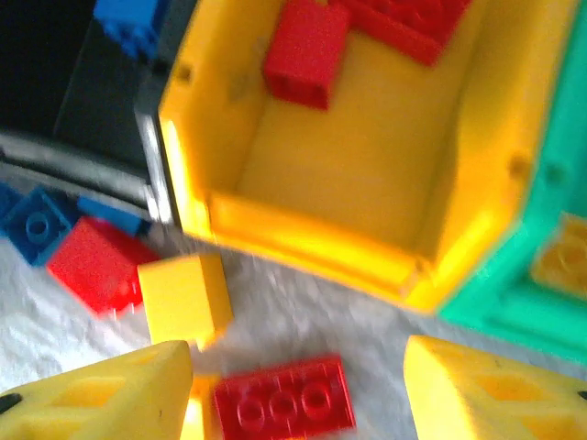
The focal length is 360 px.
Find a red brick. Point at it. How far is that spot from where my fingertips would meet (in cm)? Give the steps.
Where the fingertips would meet: at (298, 355), depth ≈ 9.3 cm
Red brick: at (284, 405), depth ≈ 17.0 cm
Ahead = object depth - fingertip depth = 17.0 - 9.3 = 7.7 cm
Right of the fingertips ≈ -0.6 cm
Down from the fingertips ≈ 5.3 cm
Total distance = √(ahead² + right² + down²) = √(7.7² + (-0.6)² + 5.3²) = 9.4 cm
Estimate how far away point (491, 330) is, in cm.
14.8
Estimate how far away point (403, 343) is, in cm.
18.6
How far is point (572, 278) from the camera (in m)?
0.16
